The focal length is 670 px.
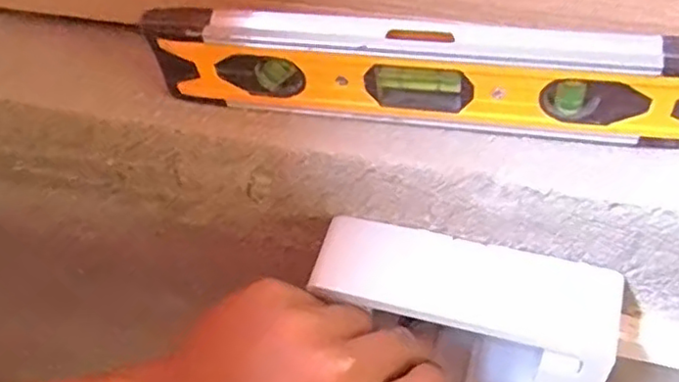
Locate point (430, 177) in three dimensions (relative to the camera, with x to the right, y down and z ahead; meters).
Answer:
(0.035, -0.005, 0.259)

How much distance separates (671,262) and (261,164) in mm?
167

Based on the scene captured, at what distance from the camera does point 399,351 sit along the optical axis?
0.261 m

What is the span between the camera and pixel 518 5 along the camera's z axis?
253mm

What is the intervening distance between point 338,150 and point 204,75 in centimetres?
6.3

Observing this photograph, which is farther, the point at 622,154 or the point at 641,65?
the point at 622,154

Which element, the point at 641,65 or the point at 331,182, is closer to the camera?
the point at 641,65

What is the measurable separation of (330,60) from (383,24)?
2.4cm

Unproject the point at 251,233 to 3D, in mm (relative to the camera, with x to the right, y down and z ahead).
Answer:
(-42, 20, 323)

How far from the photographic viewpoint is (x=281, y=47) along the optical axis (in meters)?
0.253

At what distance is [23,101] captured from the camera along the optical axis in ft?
1.029

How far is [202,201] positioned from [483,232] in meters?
0.133

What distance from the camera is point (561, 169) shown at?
0.819ft

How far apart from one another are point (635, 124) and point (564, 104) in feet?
0.086

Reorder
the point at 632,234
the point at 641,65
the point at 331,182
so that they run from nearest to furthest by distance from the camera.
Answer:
the point at 641,65 < the point at 632,234 < the point at 331,182

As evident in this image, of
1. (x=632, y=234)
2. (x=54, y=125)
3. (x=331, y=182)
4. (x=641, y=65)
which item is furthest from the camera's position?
(x=54, y=125)

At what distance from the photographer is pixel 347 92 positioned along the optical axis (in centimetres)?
26.3

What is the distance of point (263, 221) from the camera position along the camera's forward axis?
1.034 feet

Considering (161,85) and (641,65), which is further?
(161,85)

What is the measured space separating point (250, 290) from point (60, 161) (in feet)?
0.480

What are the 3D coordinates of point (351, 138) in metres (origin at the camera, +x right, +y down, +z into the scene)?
(0.005, -0.021, 0.270)

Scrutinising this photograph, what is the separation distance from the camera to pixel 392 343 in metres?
0.262

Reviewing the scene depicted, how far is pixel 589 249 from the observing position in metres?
0.260
